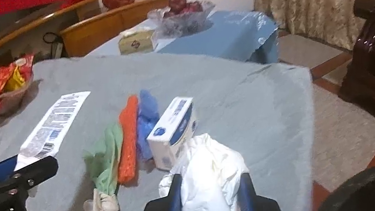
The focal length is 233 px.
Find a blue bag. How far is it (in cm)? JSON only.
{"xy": [147, 113], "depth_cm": 31.6}
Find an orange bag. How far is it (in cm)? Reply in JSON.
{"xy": [128, 139], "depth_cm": 31.1}
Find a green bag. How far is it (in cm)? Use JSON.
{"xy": [106, 158], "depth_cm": 30.4}
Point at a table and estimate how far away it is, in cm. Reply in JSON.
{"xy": [248, 97], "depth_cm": 44.0}
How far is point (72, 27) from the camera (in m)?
1.14
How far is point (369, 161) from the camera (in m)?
0.86
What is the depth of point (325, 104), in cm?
122.2
